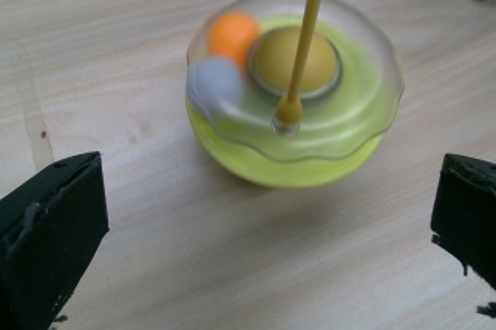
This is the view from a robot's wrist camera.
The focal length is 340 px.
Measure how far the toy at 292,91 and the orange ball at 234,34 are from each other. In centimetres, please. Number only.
4.7
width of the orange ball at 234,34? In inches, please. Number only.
0.8
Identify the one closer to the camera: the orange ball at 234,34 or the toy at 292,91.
toy
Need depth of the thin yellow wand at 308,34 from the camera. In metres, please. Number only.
0.088
